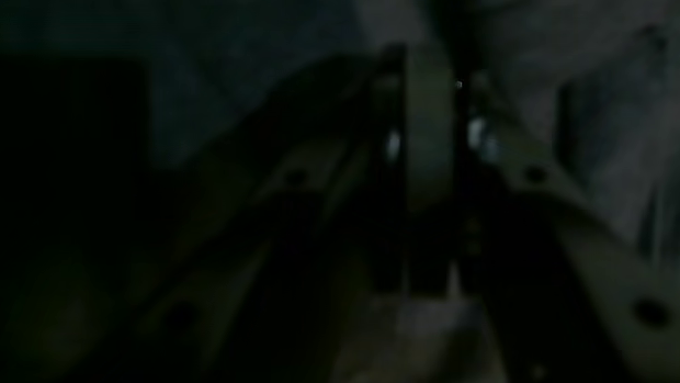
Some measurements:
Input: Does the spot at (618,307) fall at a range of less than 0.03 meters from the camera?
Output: No
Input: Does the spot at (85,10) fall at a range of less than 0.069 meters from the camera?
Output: No
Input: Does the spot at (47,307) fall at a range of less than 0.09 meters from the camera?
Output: No
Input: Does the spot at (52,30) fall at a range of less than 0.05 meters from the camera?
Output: No
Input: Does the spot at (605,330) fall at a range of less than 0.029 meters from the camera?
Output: No
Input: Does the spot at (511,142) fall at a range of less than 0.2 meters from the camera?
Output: Yes
